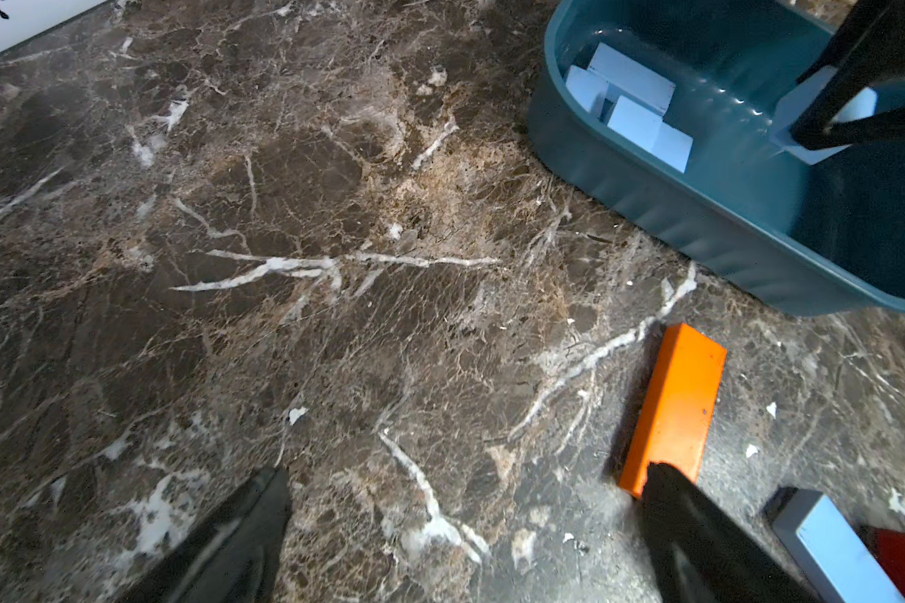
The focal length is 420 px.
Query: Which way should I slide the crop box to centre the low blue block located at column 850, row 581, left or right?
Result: Right
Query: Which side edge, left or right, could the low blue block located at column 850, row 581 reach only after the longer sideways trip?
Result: Left
